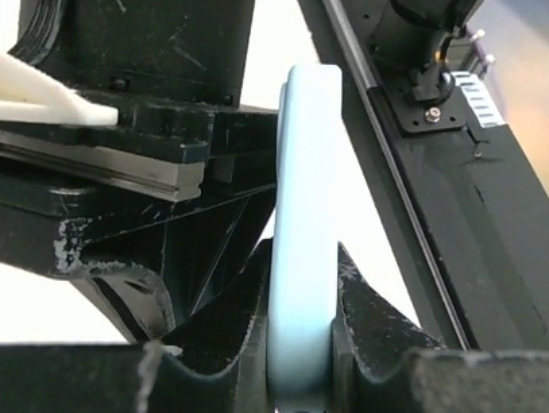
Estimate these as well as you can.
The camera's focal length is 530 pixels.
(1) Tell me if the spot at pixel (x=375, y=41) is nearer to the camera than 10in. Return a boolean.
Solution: False
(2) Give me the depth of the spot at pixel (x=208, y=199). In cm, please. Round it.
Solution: 13cm
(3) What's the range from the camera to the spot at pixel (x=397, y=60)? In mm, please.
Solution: 500mm
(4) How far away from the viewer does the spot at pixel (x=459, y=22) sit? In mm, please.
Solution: 436mm
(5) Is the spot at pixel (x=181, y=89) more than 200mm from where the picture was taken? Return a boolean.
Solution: False
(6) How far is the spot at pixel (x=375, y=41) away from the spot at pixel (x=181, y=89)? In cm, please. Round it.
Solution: 43cm
